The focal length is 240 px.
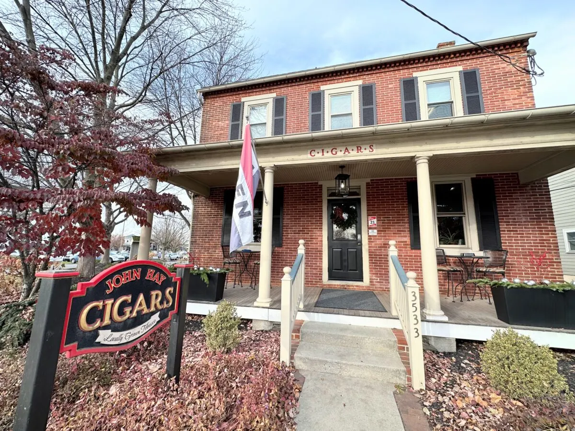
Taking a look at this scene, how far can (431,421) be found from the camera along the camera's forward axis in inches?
85.4

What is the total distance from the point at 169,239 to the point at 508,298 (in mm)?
29981

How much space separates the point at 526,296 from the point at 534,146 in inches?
87.1

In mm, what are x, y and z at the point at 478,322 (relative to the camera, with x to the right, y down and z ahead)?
(2690, 1509, 3369)

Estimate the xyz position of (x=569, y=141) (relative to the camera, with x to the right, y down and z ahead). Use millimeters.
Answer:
(4111, -1081, 3492)

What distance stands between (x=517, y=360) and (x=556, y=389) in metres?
0.31

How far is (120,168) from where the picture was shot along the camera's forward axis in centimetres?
365

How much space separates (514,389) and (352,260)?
350 centimetres

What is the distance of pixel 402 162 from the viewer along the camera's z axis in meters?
4.76

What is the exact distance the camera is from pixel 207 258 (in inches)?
262

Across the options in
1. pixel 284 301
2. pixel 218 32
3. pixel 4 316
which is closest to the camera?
pixel 284 301

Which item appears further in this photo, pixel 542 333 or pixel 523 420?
pixel 542 333

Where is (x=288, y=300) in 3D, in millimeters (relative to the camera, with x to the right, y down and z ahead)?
(9, 1093, 3055)

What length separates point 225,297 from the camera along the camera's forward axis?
475cm

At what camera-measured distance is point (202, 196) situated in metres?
6.91

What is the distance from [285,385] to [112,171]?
3964 millimetres

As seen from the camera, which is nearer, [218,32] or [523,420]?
[523,420]

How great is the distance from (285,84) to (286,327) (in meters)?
6.20

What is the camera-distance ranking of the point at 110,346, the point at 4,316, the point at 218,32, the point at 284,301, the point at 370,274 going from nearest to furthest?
the point at 110,346
the point at 284,301
the point at 4,316
the point at 370,274
the point at 218,32

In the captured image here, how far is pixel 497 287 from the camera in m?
3.47

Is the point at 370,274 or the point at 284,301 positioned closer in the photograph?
the point at 284,301

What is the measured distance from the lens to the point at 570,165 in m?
4.17

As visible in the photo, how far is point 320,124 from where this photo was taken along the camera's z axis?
614cm
